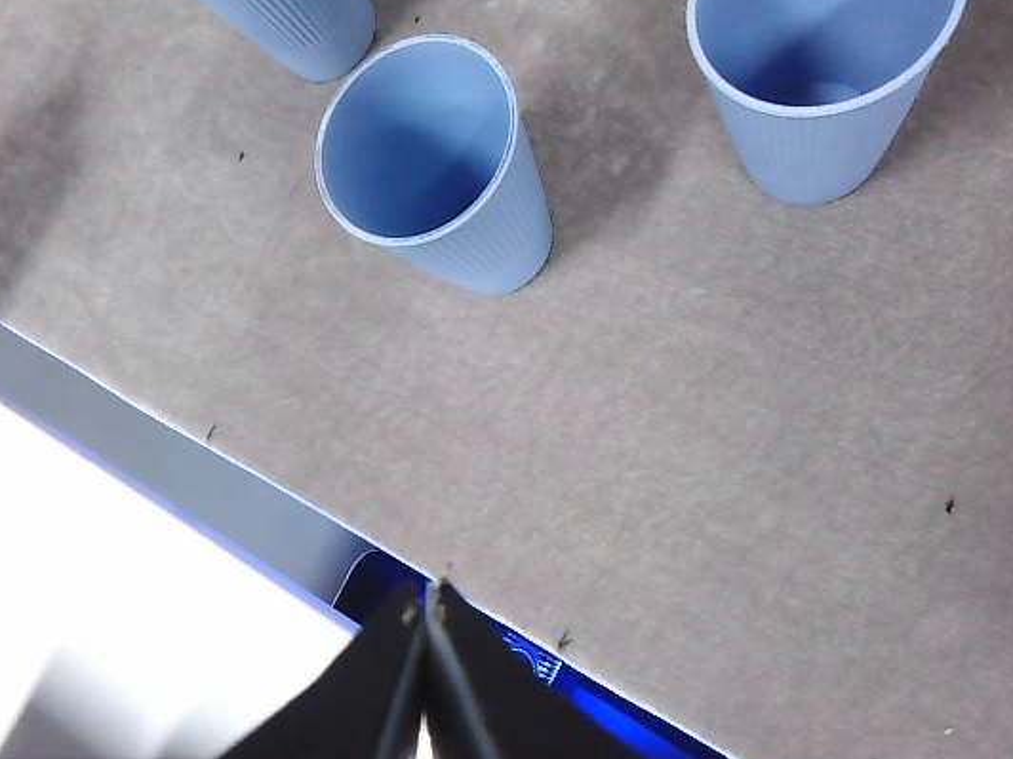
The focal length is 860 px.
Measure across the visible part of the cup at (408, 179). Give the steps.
True span ≈ 7.7 cm
Opposite edges: (328, 204), (528, 144)
Apparent span = sqrt((528 - 328)^2 + (204 - 144)^2) = 209 px
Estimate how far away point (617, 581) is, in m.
0.378
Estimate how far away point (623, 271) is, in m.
0.397
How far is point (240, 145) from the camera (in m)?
0.490
